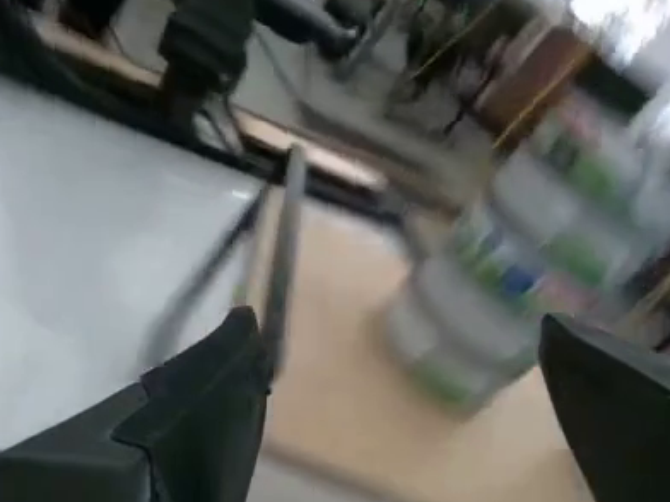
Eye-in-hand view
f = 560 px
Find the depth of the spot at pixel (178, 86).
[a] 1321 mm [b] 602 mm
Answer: [b]
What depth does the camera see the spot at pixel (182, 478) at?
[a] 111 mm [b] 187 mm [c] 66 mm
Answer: [c]
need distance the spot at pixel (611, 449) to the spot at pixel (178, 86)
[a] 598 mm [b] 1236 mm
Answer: [a]
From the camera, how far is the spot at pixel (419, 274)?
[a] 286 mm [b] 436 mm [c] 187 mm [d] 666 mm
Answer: [a]
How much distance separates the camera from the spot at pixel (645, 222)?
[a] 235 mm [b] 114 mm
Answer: [a]
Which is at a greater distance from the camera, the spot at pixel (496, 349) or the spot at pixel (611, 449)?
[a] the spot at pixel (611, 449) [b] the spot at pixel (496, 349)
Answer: [b]
